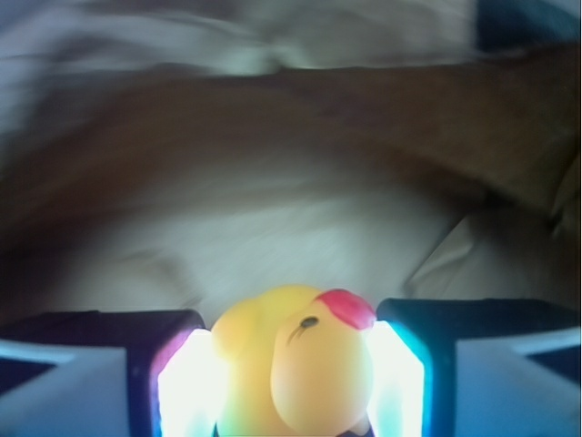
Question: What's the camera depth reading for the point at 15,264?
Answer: I'd estimate 14.0 centimetres.

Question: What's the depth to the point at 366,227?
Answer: 14.7 centimetres from the camera.

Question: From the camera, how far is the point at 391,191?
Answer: The depth is 14.5 centimetres.

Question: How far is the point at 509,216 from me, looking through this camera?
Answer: 14.1 centimetres, roughly.

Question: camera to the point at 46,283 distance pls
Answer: 14.3 centimetres from the camera.

